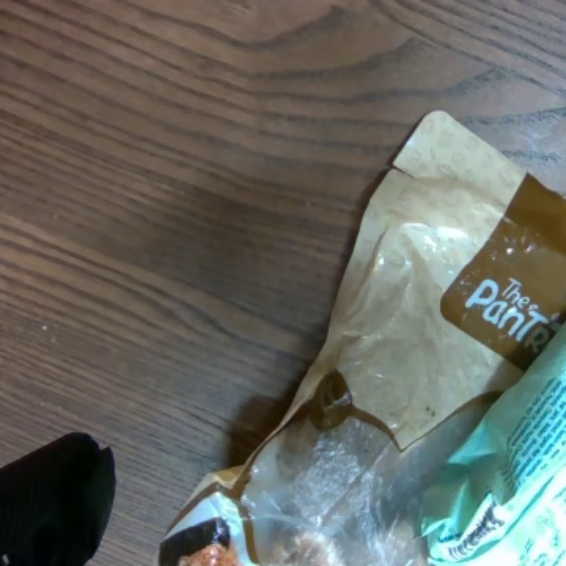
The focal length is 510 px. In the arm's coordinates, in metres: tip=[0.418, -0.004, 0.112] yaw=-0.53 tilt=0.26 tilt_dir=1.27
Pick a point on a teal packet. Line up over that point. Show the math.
Teal packet: at (521, 505)
Going straight down, the gripper lands at: (361, 327)
Gap right in the image ≈ 0.056 m
Gap up in the image ≈ -0.055 m
Image right, in the arm's axes = (cos(yaw), sin(yaw)) = (cos(-0.53), sin(-0.53)) = (0.863, -0.506)
Image up, in the arm's axes = (-sin(yaw), cos(yaw)) = (0.506, 0.863)
Move = gap right · image right + gap up · image up = 0.056 · (0.863, -0.506) + (-0.055) · (0.506, 0.863) = (0.020, -0.076) m
Goal = tip + move = (0.418, -0.004) + (0.020, -0.076) = (0.438, -0.080) m
Length of the move = √(0.020² + (-0.076)²) = 0.079 m
Lined up to begin with (within 0.02 m)? 0.079 ≥ 0.02, so no
